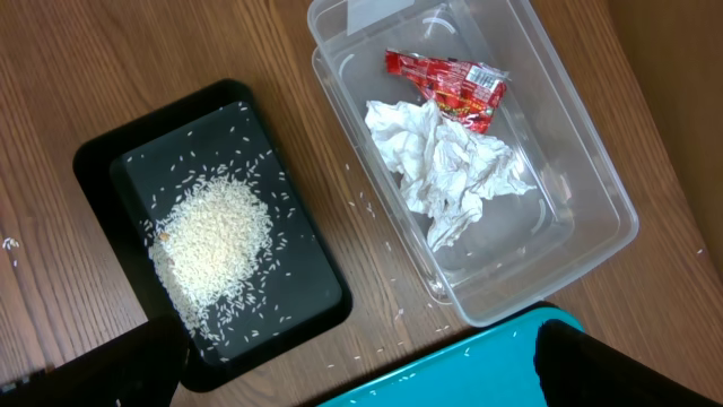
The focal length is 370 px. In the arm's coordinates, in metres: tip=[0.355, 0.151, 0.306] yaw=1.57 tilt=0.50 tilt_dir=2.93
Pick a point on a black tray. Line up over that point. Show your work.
Black tray: at (310, 294)
Spot straight below the gripper: (328, 245)
Gap right in the image: about -0.020 m
Gap up in the image: about -0.054 m
Image right, in the arm's axes = (cos(yaw), sin(yaw)) = (cos(1.57), sin(1.57)) = (0.001, 1.000)
Image up, in the arm's axes = (-sin(yaw), cos(yaw)) = (-1.000, 0.001)
Move = gap right * image right + gap up * image up = -0.020 * (0.001, 1.000) + (-0.054) * (-1.000, 0.001) = (0.054, -0.020) m
Target = tip + move = (0.355, 0.151) + (0.054, -0.020) = (0.409, 0.131) m
Distance to move = sqrt(0.054^2 + (-0.020)^2) = 0.058 m
Lined up to begin with (within 0.02 m)? 0.058 >= 0.02, so no
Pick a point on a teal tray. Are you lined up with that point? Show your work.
Teal tray: at (478, 373)
Spot straight below the gripper: (328, 245)
Gap right in the image: about 0.171 m
Gap up in the image: about -0.146 m
Image right, in the arm's axes = (cos(yaw), sin(yaw)) = (cos(1.57), sin(1.57)) = (0.001, 1.000)
Image up, in the arm's axes = (-sin(yaw), cos(yaw)) = (-1.000, 0.001)
Move = gap right * image right + gap up * image up = 0.171 * (0.001, 1.000) + (-0.146) * (-1.000, 0.001) = (0.146, 0.171) m
Target = tip + move = (0.355, 0.151) + (0.146, 0.171) = (0.501, 0.322) m
Distance to move = sqrt(0.146^2 + 0.171^2) = 0.225 m
Lined up (within 0.02 m)? 0.225 >= 0.02, so no
